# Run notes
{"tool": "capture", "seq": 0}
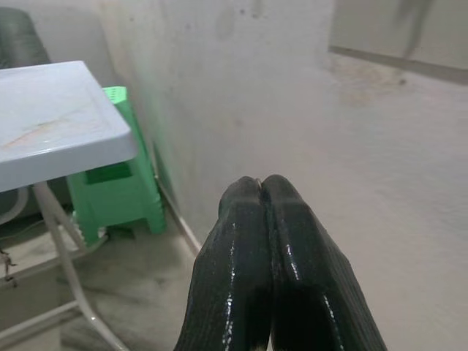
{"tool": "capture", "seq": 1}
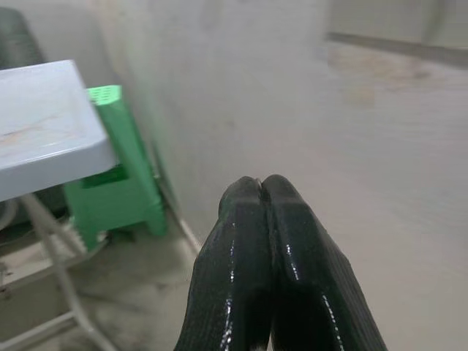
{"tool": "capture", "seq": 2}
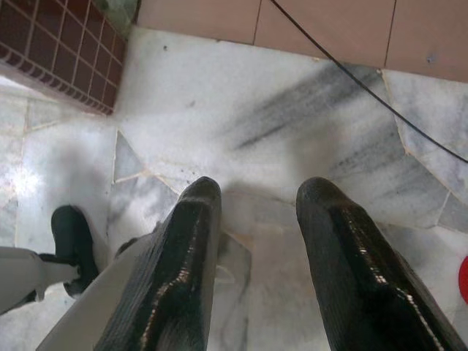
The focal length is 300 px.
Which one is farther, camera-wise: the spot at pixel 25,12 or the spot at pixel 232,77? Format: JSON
{"value": "spot at pixel 232,77"}
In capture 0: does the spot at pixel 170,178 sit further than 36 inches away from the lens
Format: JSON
{"value": true}
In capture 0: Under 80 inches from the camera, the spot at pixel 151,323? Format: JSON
{"value": true}
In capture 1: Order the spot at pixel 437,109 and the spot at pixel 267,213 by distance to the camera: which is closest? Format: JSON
{"value": "spot at pixel 267,213"}
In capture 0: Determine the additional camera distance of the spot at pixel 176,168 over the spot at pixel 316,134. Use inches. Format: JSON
{"value_in": 28.4}
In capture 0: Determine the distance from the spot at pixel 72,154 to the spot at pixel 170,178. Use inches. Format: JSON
{"value_in": 34.1}
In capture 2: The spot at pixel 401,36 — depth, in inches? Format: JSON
{"value_in": 26.4}
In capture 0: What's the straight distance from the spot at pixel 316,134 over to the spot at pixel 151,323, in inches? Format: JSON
{"value_in": 34.4}
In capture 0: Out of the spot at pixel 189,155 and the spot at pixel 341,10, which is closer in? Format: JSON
{"value": "spot at pixel 341,10"}
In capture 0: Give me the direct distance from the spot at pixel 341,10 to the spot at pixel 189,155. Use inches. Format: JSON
{"value_in": 26.5}
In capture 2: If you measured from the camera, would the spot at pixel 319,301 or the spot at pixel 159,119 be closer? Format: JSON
{"value": "spot at pixel 319,301"}
